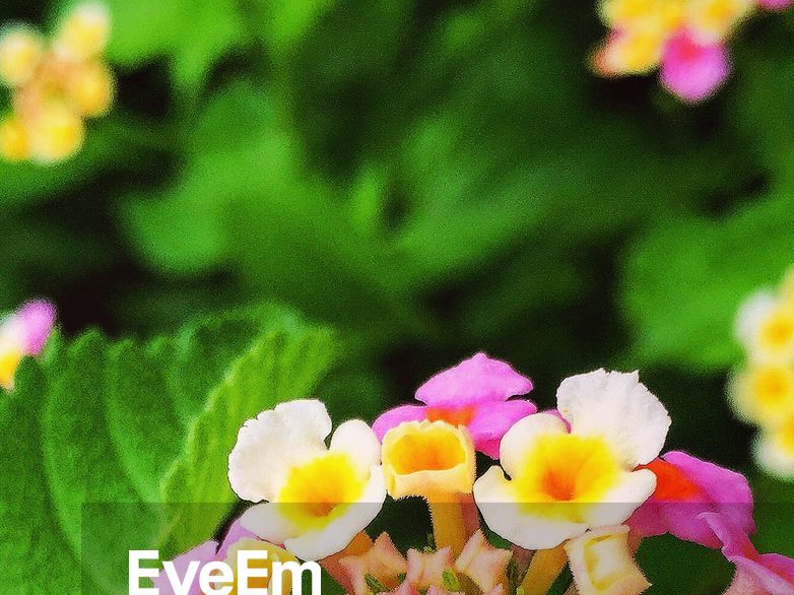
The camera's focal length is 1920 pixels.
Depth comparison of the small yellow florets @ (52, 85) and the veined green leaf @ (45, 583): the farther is the small yellow florets.
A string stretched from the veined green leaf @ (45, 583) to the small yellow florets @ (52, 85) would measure 8 cm.
